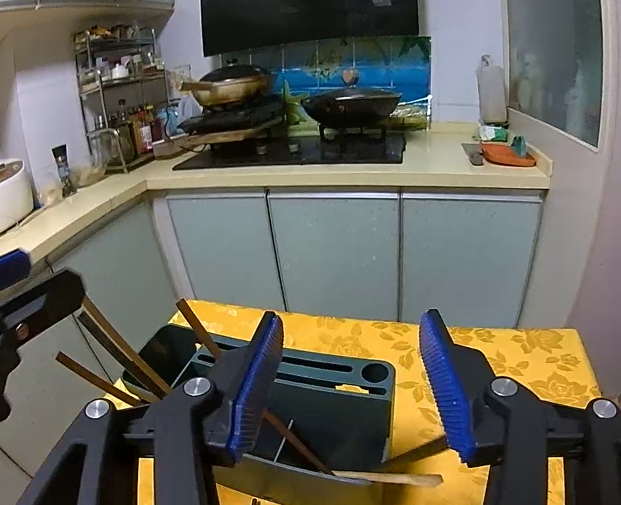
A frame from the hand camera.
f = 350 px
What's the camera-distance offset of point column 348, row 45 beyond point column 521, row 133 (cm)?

25.8

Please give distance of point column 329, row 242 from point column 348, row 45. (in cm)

80.2

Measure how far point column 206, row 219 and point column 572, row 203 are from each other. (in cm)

100.1

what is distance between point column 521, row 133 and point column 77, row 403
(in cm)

157.9

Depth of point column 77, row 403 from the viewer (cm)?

77.0

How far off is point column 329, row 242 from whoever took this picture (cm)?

98.7

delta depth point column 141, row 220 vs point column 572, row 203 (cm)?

47.9

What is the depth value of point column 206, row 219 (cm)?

106.6

